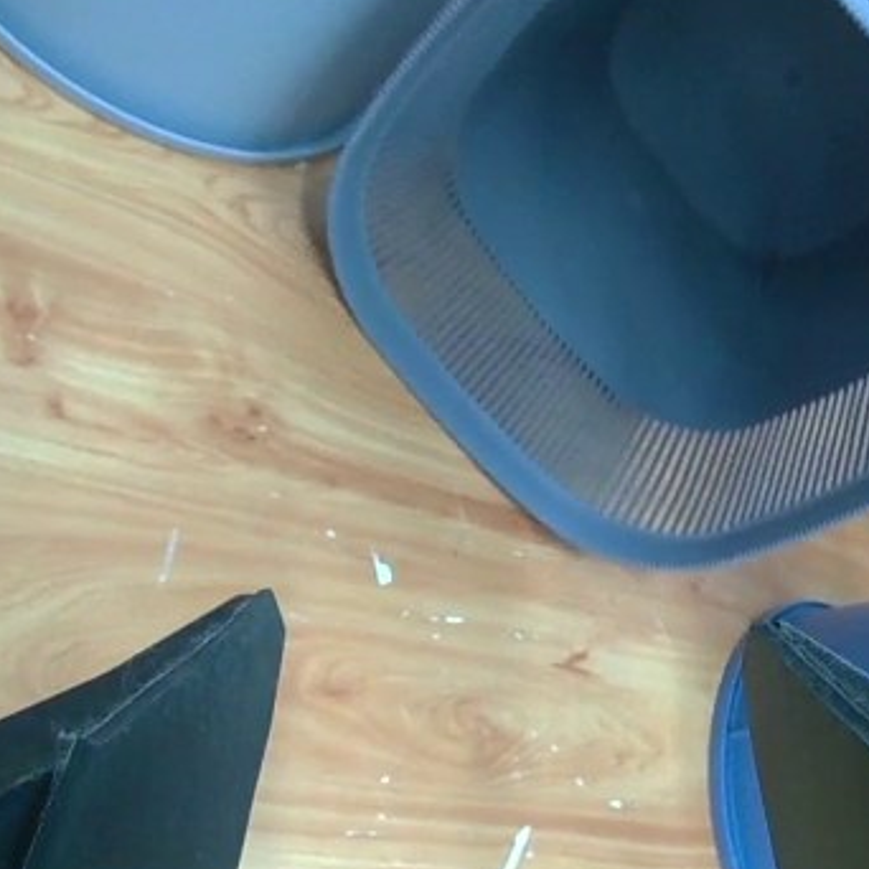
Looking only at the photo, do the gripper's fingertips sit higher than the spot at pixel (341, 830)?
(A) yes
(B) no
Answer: (A) yes
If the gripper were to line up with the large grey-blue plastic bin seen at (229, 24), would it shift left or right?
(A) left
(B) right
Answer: (A) left
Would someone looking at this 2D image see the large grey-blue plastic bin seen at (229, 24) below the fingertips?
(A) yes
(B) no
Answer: (B) no
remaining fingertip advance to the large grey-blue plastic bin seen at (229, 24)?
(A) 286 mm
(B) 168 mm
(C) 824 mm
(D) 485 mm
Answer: (A) 286 mm
